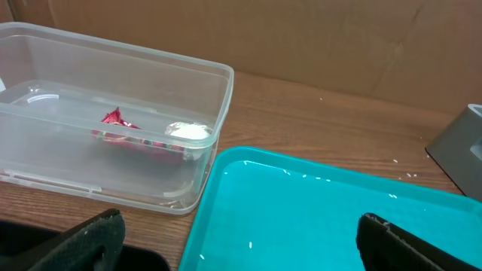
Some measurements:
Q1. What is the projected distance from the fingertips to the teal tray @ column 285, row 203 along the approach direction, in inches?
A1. 6.5

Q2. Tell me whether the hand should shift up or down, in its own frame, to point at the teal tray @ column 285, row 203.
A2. down

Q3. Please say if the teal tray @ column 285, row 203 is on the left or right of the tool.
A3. right

